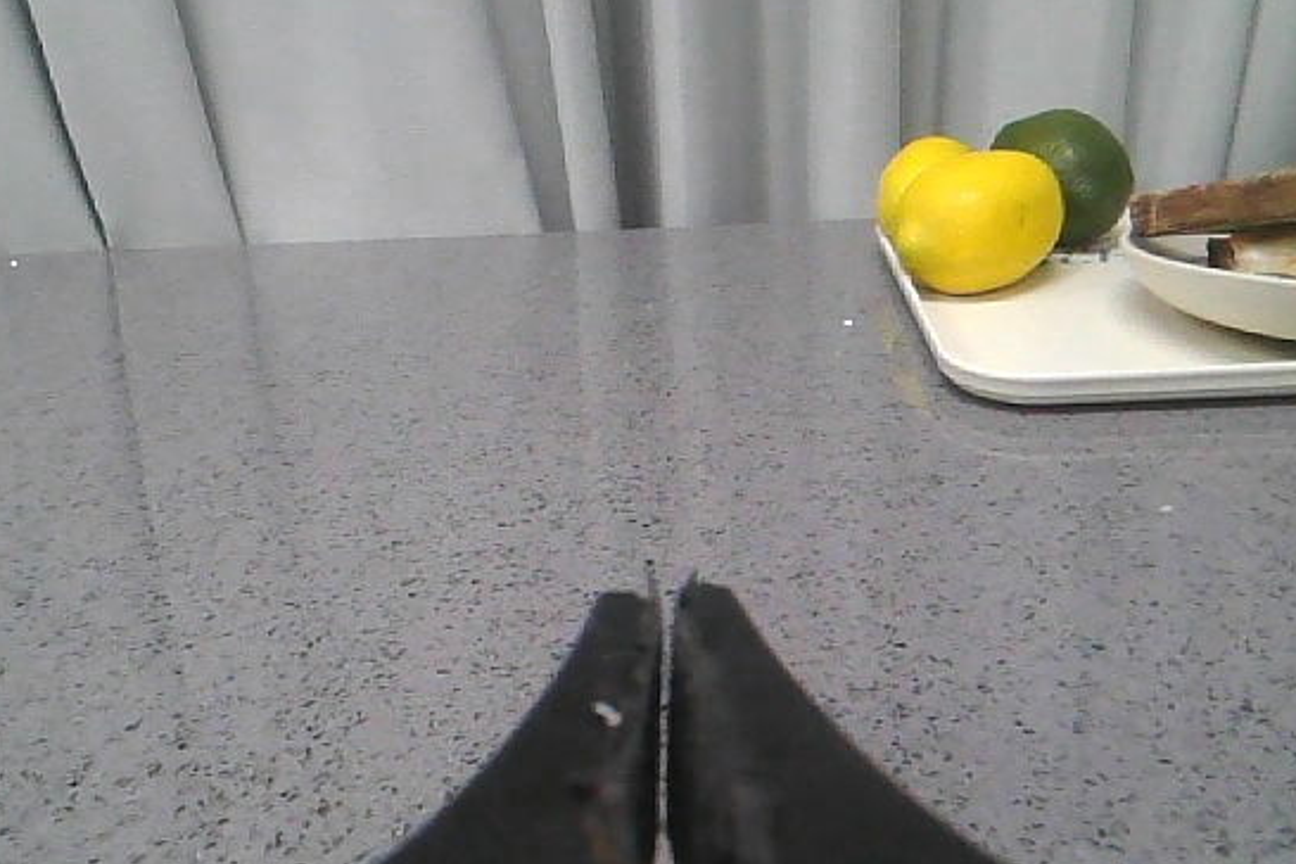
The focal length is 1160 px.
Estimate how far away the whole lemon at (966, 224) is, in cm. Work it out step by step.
True span ~ 7.4 cm
Opposite edges: (897, 245), (1059, 198)
Span in pixels = sqrt((1059 - 897)**2 + (245 - 198)**2) = 169 px
Depth = focal length * true span / span in pixels = 1160 * 7.4 / 169 = 50.8 cm
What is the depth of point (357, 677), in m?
0.284
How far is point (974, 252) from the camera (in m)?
0.502
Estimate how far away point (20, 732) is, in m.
0.274
